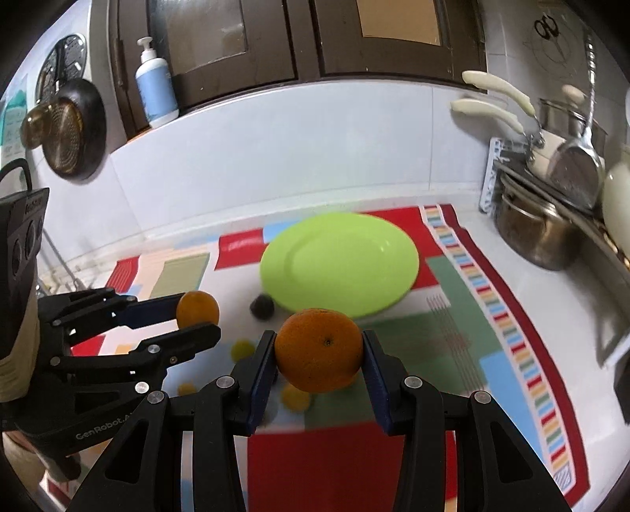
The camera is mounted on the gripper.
Q1. From this vantage point, how far off is the point at (151, 282)? Reply in plain English.
A1. In camera coordinates, the point at (151, 282) has a depth of 14.4 in.

Q2. Camera-to-point at (165, 311) range? Reply in plain English.
A2. From the viewpoint of this photo, the point at (165, 311) is 5.7 in away.

Q3. I want to know how far the point at (507, 192) is from the camera. Reply in plain English.
A3. Judging by eye, the point at (507, 192) is 11.6 in from the camera.

